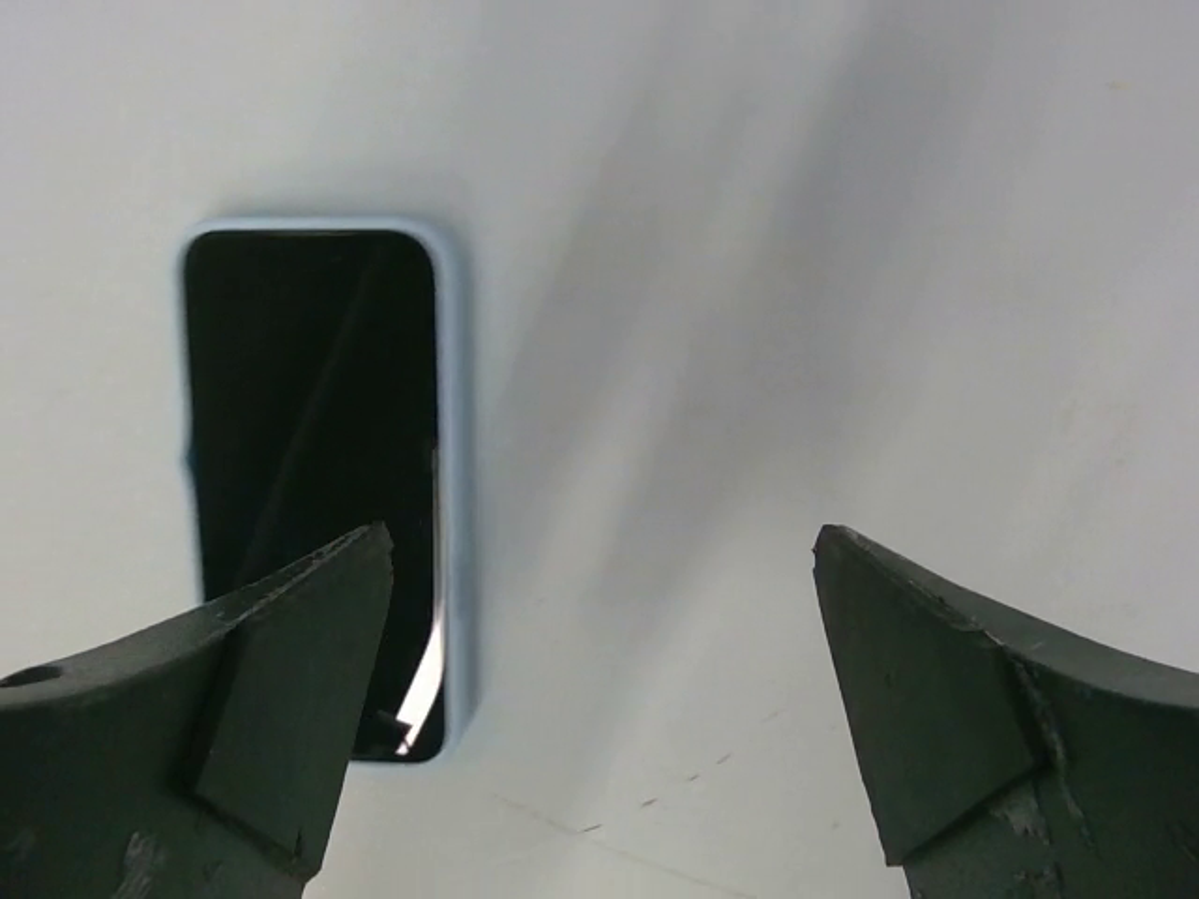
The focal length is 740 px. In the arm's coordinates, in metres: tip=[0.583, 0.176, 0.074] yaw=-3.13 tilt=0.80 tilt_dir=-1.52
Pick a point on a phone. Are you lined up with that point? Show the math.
Phone: pixel (326, 323)
Spot straight below the gripper: (613, 498)
Gap right in the picture: about -0.074 m
Gap up in the picture: about 0.048 m
Picture right, in the arm's axes = (cos(yaw), sin(yaw)) = (cos(-3.13), sin(-3.13)) = (-1.000, -0.012)
Picture up, in the arm's axes = (-sin(yaw), cos(yaw)) = (0.012, -1.000)
Move = gap right * picture right + gap up * picture up = -0.074 * (-1.000, -0.012) + 0.048 * (0.012, -1.000) = (0.075, -0.047) m
Goal = tip + move = (0.583, 0.176) + (0.075, -0.047) = (0.658, 0.129) m
Distance to move = sqrt(0.075^2 + (-0.047)^2) = 0.089 m
Lined up (within 0.02 m)? 0.089 >= 0.02, so no
